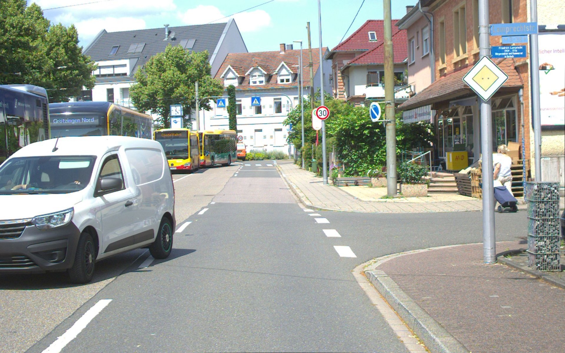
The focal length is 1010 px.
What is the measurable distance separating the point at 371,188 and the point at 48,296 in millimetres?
26568

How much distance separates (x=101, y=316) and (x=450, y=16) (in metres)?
32.5

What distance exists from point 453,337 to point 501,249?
7878 millimetres

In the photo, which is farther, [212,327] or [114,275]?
[114,275]

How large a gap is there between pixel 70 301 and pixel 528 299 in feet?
15.4

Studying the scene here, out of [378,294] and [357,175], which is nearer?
[378,294]

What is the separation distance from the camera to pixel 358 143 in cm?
4163

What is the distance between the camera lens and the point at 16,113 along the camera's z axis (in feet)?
63.4

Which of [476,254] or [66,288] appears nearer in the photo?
[66,288]

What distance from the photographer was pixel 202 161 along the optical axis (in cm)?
6746

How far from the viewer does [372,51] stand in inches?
3064

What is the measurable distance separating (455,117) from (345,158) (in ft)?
16.7

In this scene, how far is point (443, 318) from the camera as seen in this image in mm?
8815

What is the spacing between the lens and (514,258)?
13186mm

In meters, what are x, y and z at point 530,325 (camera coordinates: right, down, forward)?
(2.05, 1.25, 8.29)

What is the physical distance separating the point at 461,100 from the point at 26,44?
127 feet

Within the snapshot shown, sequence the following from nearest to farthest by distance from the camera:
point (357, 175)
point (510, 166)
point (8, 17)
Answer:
1. point (510, 166)
2. point (357, 175)
3. point (8, 17)

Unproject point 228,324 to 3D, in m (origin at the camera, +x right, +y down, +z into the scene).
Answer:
(-0.48, 1.38, 9.29)

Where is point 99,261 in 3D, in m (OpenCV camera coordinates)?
(-2.20, 1.08, 12.29)

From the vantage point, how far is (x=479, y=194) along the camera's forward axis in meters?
29.6

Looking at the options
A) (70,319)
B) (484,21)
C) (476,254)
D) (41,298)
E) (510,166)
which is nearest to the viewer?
(70,319)

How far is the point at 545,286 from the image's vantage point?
10603mm

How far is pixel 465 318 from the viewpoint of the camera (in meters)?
8.82
